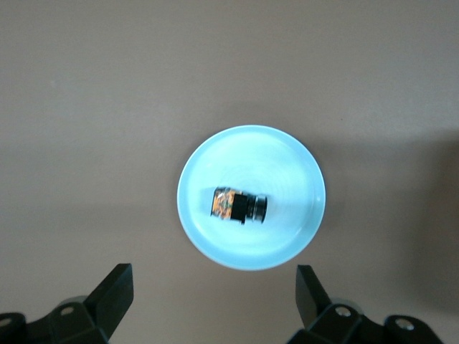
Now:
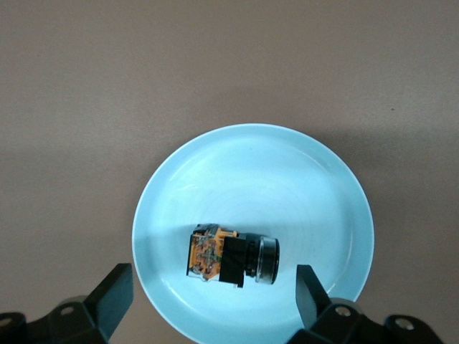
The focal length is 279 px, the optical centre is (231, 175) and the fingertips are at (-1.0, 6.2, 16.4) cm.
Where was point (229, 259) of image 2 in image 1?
[236, 207]
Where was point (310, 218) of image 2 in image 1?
[288, 186]
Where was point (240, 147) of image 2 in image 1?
[246, 140]
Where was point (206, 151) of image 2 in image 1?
[225, 141]
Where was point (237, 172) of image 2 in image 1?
[244, 155]
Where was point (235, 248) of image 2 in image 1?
[240, 200]
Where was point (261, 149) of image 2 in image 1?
[259, 141]
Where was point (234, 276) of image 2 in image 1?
[239, 217]
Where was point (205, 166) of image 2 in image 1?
[224, 151]
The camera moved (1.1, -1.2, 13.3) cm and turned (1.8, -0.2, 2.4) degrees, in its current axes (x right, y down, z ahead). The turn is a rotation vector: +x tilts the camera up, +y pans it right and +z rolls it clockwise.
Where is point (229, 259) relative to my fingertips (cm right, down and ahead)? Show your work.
In image 1: (236, 207)
Lens distortion: small
Without the rotation = (236, 207) rotated by (-1.8, 0.2, -2.4) degrees = (239, 216)
Disparity in y = 216 - 259 = -43 px
Pixels from centre = 216 - 175 = 41 px
Depth = (focal length * move down - pixels from centre * move ahead) / disparity = (279 * (-1.2) - 41 * 13.3) / (-43) = (-334.8 - 545.3) / (-43) = -880.1 / (-43) = 20.5 cm
Right of the camera = (x - centre x) * depth / focal length = (229 - 231) * 20.5 / 279 = -0.1 cm
Down from the camera = (y - centre y) * depth / focal length = (259 - 175) * 20.5 / 279 = 6.2 cm
Offset = (right, down, depth) - fingertips = (-0.1, 6.2, 20.5) - (-1.0, 6.2, 16.4) = (0.9, 0.0, 4.1) cm
Would the fingertips close on that exact spot? no
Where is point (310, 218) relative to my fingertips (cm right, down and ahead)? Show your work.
In image 1: (288, 186)
Lens distortion: small
Without the rotation = (288, 186) rotated by (-1.8, 0.2, -2.4) degrees = (290, 192)
Disparity in y = 192 - 218 = -26 px
Pixels from centre = 192 - 175 = 17 px
Depth = (focal length * move down - pixels from centre * move ahead) / disparity = (279 * (-1.2) - 17 * 13.3) / (-26) = (-334.8 - 226.1) / (-26) = -560.9 / (-26) = 21.6 cm
Right of the camera = (x - centre x) * depth / focal length = (310 - 231) * 21.6 / 279 = 6.1 cm
Down from the camera = (y - centre y) * depth / focal length = (218 - 175) * 21.6 / 279 = 3.3 cm
Offset = (right, down, depth) - fingertips = (6.1, 3.3, 21.6) - (-1.0, 6.2, 16.4) = (7.1, -2.9, 5.2) cm
Would the fingertips close on that exact spot? no
